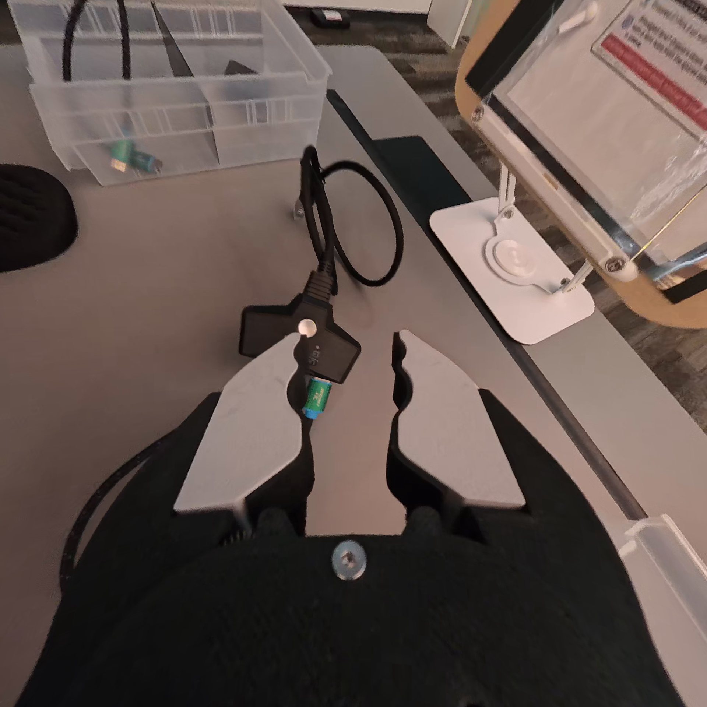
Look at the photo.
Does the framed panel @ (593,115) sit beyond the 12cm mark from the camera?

yes

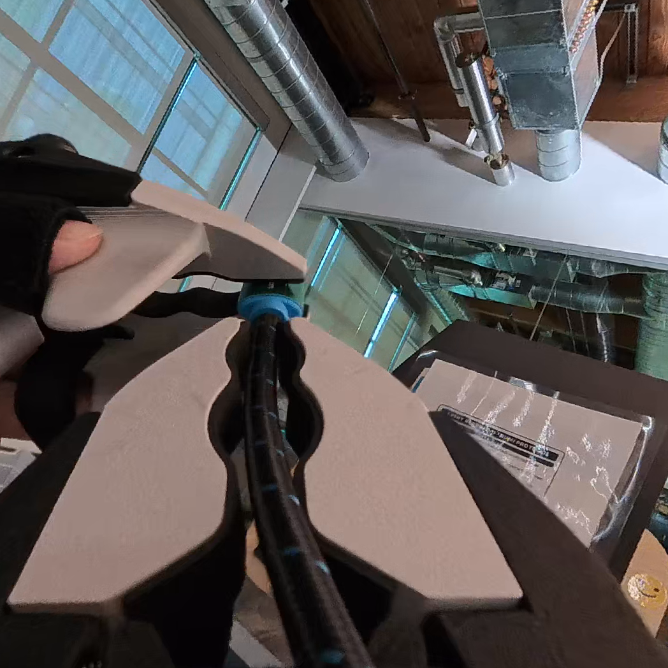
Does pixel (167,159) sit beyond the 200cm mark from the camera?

yes

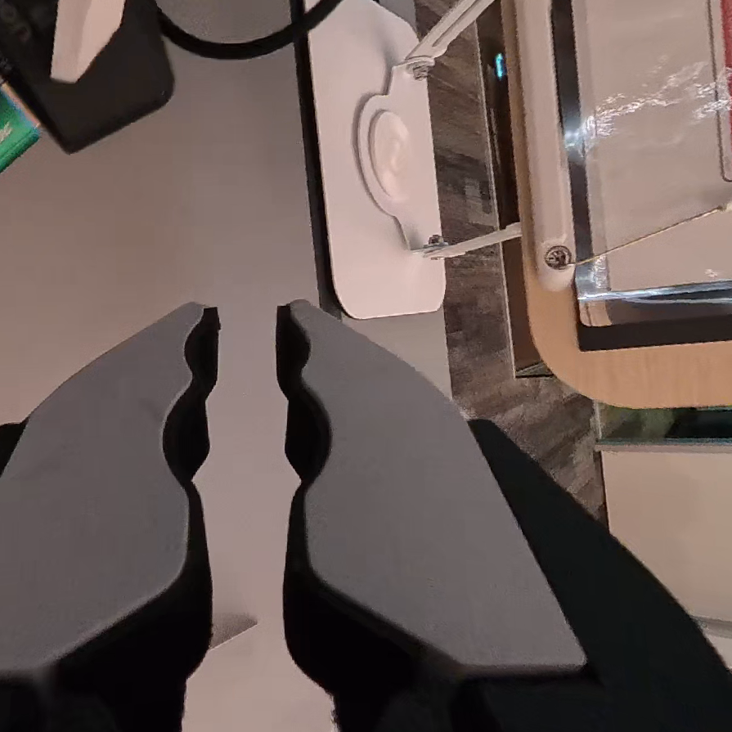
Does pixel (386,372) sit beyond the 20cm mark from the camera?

no

